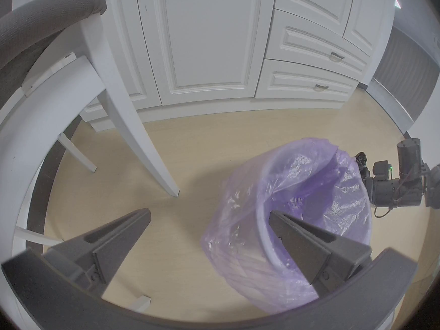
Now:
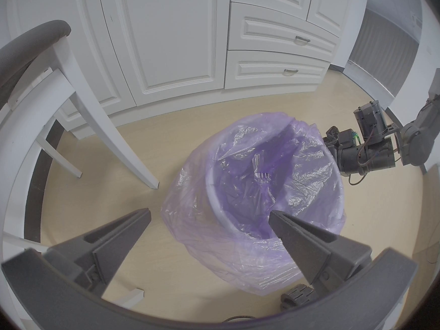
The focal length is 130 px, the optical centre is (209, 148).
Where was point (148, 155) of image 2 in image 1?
[170, 158]
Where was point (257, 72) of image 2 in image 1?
[289, 84]
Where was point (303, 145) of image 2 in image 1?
[345, 176]
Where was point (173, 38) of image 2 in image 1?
[210, 39]
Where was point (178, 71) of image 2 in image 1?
[211, 75]
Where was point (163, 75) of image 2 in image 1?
[195, 77]
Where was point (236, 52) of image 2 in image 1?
[272, 62]
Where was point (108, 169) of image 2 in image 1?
[125, 168]
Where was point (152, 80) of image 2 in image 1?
[182, 81]
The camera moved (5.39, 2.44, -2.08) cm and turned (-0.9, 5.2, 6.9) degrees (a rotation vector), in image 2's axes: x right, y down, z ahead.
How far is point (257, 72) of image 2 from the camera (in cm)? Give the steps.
Match in image 1: (289, 84)
Lens distortion: too large to triangulate
Depth by eye ≈ 55.2 cm
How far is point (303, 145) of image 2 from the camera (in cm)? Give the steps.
Match in image 1: (345, 176)
Lens distortion: too large to triangulate
Depth by eye ≈ 20.2 cm
